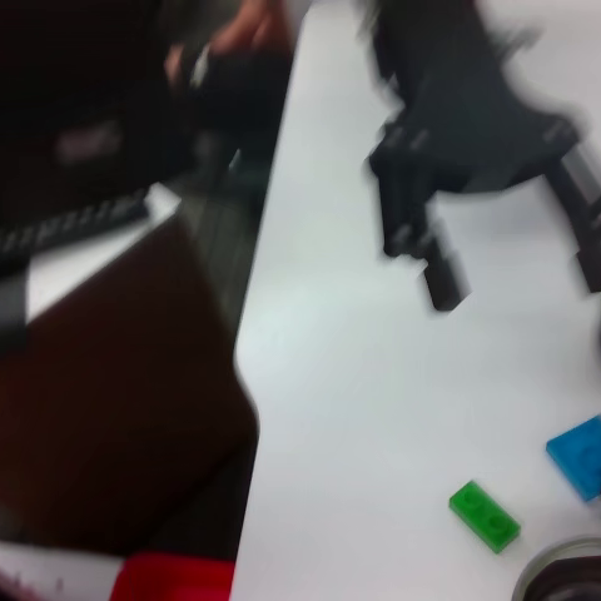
If the box drawn around the blue block seen at (x=582, y=451) is expanded until it covers the small green block seen at (x=471, y=503) too, which vertical edge of the box stays where it was, the left or right one?
Right
To push the small green block seen at (x=471, y=503) toward the blue block seen at (x=582, y=451), should I put my hand on the left or right side of the small green block seen at (x=471, y=503), as seen from the camera?
Left
